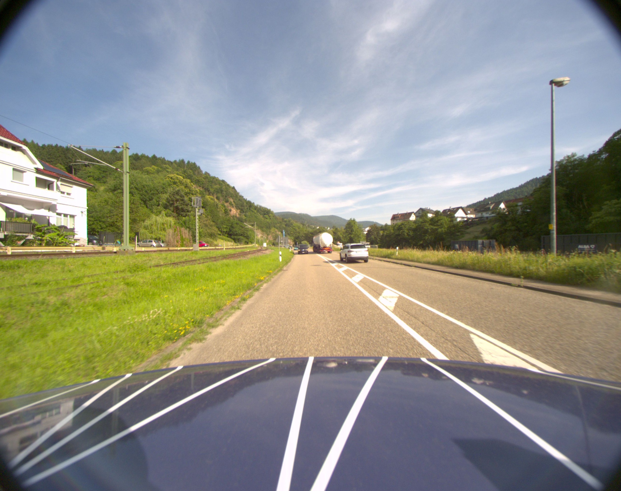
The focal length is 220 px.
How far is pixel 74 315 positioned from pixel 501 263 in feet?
46.8

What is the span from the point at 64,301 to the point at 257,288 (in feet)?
16.6

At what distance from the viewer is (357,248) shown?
53.9 ft

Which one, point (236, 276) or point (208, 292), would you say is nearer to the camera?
point (208, 292)

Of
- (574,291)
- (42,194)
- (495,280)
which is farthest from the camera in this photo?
(42,194)

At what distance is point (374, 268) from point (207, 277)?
9.94m

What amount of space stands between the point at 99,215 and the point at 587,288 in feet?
204

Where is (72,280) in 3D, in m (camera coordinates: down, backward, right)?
(1.19, -7.95, -8.73)

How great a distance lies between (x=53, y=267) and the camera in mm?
9550

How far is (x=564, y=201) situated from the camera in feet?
197

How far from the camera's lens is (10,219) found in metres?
21.9

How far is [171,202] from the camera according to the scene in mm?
70945

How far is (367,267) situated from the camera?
15240 millimetres

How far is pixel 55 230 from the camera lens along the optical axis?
22187 mm

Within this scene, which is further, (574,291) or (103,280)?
(103,280)

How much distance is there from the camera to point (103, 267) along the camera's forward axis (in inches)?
437

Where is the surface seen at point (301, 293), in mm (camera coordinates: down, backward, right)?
(1627, -7823, -358)

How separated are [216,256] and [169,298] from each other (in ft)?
51.6

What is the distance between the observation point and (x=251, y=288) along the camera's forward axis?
809cm

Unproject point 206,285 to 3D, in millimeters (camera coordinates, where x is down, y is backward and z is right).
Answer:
(1484, -8533, -4121)

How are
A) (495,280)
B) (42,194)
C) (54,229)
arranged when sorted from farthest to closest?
(42,194) → (54,229) → (495,280)

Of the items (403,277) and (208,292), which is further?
(403,277)

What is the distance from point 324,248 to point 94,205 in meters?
45.8
